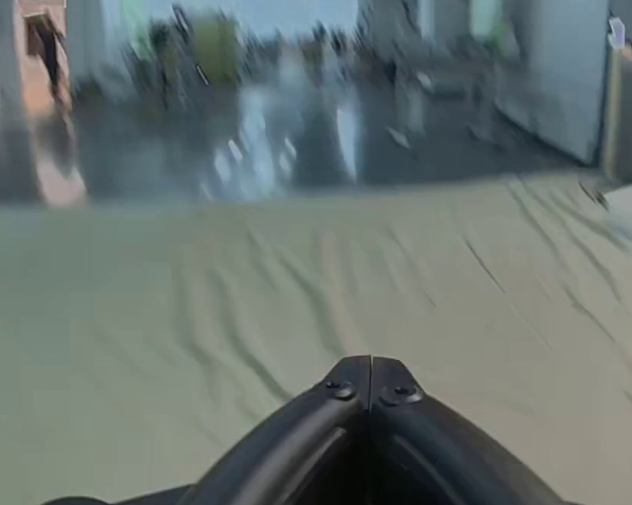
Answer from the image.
Depth of point (592, 55) from the viewer? Report lengths in centimeters.
231.8
Which has the lower depth value, point (166, 323) or point (143, 41)?
point (166, 323)
Next, the distance between point (603, 410) and point (592, 55). Report lengths in centimeters.
289.4
depth of point (530, 365)
Report lengths in centimeters.
49.1
Determine whether point (556, 404) or point (111, 2) is closer to the camera.
point (556, 404)
Checking: how far is point (603, 410) from my camera right now? Report lengths in centimeters.
40.2
